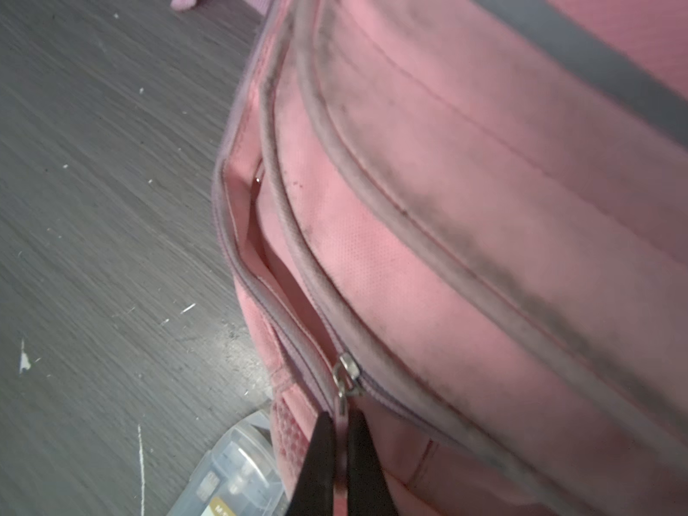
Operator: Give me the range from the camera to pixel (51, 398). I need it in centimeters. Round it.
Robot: 19 cm
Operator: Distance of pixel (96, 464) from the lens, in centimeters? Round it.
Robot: 18 cm
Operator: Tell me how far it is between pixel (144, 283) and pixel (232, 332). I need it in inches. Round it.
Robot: 3 in
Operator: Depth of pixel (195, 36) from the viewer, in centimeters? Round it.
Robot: 19 cm
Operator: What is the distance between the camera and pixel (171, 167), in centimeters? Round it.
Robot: 19 cm
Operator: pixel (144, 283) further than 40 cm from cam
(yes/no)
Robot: no
